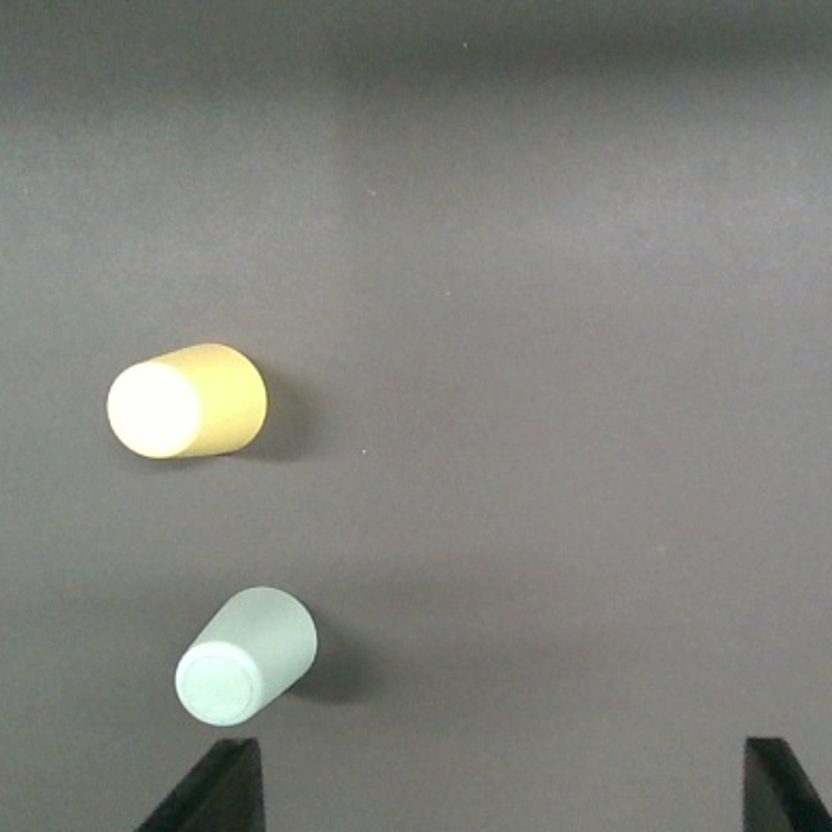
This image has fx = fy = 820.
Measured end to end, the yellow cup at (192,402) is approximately 102 mm.
